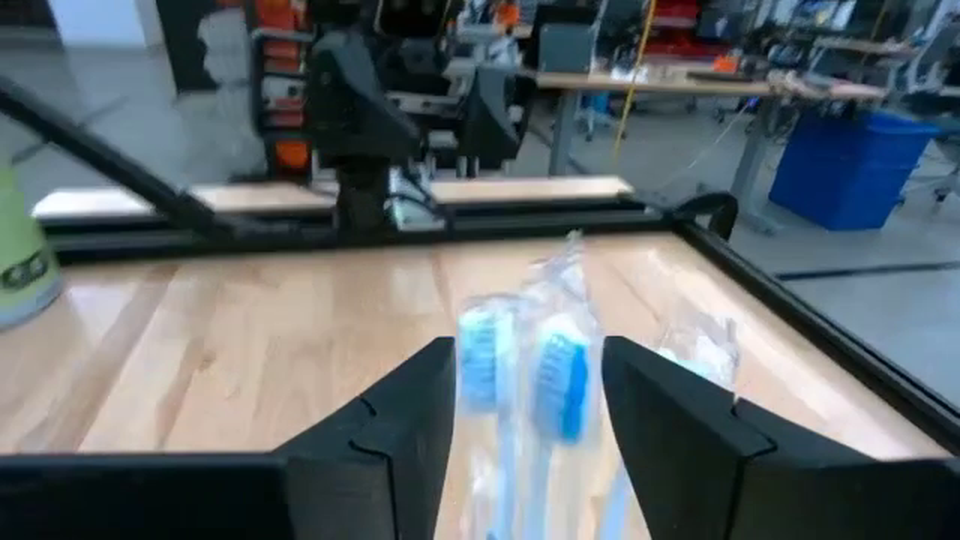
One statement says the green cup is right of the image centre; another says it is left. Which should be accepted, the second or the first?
the second

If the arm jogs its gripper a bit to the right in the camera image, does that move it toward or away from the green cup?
away from

